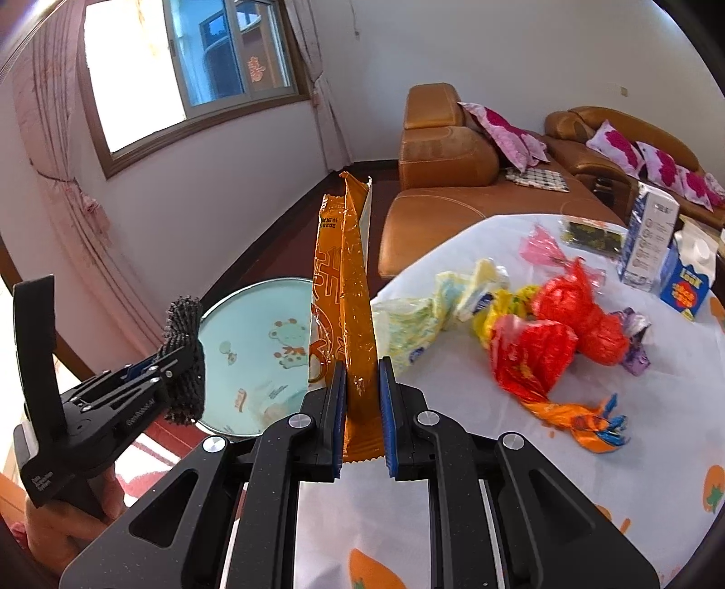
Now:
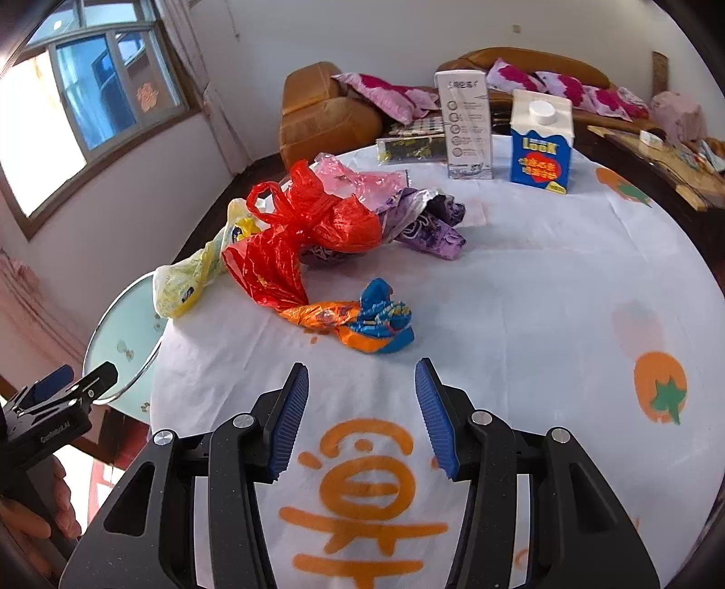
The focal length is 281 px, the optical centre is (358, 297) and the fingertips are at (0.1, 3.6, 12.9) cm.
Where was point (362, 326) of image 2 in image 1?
[608, 435]
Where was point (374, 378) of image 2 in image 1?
[595, 474]
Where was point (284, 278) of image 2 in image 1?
[543, 373]
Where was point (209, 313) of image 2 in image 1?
[434, 380]
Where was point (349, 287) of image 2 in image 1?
[574, 387]
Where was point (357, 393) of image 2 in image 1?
[584, 484]
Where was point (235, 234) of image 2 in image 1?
[484, 301]
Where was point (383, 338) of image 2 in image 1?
[616, 445]
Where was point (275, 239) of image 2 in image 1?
[558, 338]
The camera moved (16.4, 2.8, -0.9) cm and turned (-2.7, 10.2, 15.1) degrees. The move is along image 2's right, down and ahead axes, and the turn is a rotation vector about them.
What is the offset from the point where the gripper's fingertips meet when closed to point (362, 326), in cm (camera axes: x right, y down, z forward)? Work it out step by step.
In image 1: (608, 435)
Lens distortion: too large to triangulate
Estimated depth ~ 15.9 cm
Right of the camera = (x - centre x) * depth / focal length = (362 - 358) * 15.9 / 281 = 0.2 cm
Down from the camera = (y - centre y) * depth / focal length = (326 - 297) * 15.9 / 281 = 1.6 cm
Offset = (right, down, depth) - fingertips = (0.2, 1.6, 15.9) - (0.1, 3.6, 12.9) = (0.1, -2.0, 3.0) cm
If I closed now, would that point be between the fingertips? no
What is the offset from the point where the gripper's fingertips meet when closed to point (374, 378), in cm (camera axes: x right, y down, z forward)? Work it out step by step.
In image 1: (595, 474)
Lens distortion: too large to triangulate
Estimated depth ~ 15.8 cm
Right of the camera = (x - centre x) * depth / focal length = (374 - 358) * 15.8 / 281 = 0.9 cm
Down from the camera = (y - centre y) * depth / focal length = (378 - 297) * 15.8 / 281 = 4.6 cm
Offset = (right, down, depth) - fingertips = (0.9, 4.6, 15.8) - (0.1, 3.6, 12.9) = (0.8, 1.0, 2.9) cm
If I closed now, would that point be between the fingertips? no
